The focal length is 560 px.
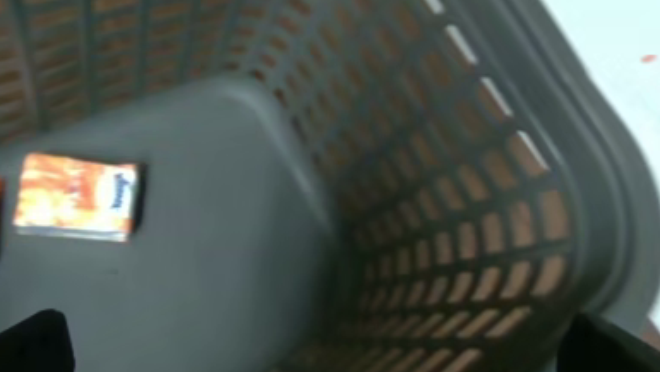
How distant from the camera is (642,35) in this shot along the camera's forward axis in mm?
489

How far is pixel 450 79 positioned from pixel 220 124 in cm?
21.7

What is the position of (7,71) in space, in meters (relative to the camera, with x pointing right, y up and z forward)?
(-0.189, 0.067, 0.316)

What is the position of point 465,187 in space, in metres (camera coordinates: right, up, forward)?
(0.084, -0.001, 0.349)

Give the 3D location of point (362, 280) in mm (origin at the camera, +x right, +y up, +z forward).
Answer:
(26, -75, 456)

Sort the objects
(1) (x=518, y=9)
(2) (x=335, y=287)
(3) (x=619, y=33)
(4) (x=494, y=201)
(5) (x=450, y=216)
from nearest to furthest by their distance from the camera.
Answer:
(1) (x=518, y=9), (4) (x=494, y=201), (5) (x=450, y=216), (2) (x=335, y=287), (3) (x=619, y=33)

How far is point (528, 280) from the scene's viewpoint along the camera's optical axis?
0.975 feet

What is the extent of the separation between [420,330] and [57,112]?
0.286m

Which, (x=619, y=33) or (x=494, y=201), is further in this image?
(x=619, y=33)

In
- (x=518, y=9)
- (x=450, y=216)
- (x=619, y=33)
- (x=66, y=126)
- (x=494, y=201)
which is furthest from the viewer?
(x=619, y=33)

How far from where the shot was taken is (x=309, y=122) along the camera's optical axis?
456 mm

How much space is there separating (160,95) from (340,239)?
0.190 m

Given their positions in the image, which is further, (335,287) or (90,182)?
(335,287)

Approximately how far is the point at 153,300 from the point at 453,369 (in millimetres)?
236

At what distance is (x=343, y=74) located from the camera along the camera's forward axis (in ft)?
1.301

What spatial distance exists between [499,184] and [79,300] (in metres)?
0.291

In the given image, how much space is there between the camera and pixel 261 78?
1.549 ft

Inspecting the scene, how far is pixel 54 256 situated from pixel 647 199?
0.368 metres

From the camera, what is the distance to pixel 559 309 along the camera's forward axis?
25.5cm

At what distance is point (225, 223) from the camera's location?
442mm

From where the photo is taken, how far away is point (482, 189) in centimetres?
33.7

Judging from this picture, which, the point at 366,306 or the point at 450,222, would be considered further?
the point at 366,306

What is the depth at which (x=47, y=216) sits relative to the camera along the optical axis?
369 millimetres
